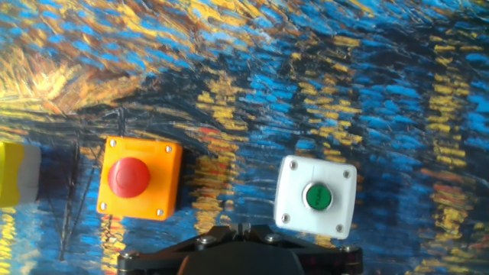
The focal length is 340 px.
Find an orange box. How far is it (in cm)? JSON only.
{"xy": [151, 205], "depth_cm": 35.0}
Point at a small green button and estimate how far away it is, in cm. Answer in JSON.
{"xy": [318, 195], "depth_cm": 32.4}
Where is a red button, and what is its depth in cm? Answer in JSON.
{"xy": [130, 176], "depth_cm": 33.2}
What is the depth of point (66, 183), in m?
0.422
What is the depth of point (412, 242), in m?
0.398
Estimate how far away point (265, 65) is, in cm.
42.5
